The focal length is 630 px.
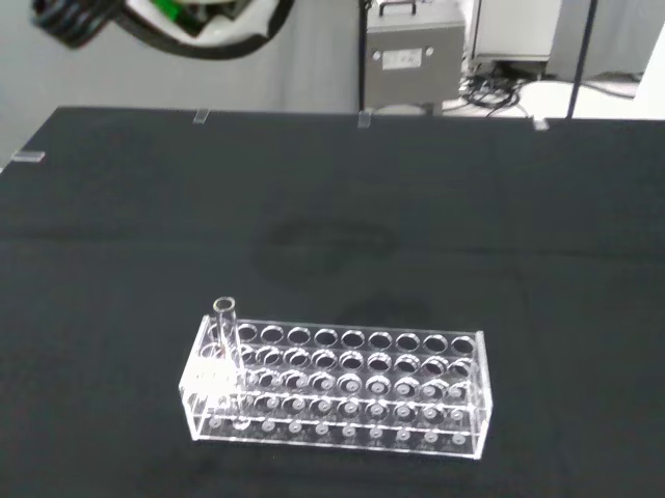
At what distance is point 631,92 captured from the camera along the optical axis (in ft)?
7.67

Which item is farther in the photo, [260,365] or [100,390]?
[100,390]

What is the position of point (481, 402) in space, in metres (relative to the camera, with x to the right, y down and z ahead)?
(0.117, 0.123, 0.513)

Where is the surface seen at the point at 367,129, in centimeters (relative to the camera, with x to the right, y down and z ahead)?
(4.9, -18.7, 97.6)

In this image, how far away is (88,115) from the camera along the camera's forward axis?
101.8 cm

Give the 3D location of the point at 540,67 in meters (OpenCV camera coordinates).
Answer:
(0.827, -0.737, 2.577)

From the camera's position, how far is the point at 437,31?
204.0 cm

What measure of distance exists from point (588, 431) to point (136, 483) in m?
0.39

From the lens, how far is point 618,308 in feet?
2.22

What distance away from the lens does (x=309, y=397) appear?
53.6 cm

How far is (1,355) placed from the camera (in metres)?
0.64

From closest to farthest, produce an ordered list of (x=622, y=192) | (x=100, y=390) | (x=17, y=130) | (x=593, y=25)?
(x=100, y=390), (x=622, y=192), (x=17, y=130), (x=593, y=25)

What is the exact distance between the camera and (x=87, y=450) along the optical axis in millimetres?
553

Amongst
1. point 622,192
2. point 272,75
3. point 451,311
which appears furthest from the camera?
point 272,75

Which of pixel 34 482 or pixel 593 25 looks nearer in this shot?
pixel 34 482

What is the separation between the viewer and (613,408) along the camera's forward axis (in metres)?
0.58

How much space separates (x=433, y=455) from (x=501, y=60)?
2.34m

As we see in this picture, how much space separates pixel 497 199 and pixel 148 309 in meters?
0.46

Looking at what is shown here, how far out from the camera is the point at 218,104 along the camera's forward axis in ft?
5.07

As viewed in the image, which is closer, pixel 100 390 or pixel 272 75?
pixel 100 390

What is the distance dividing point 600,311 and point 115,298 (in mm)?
520

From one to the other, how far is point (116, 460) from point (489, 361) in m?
0.35

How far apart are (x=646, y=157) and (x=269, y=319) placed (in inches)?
23.51
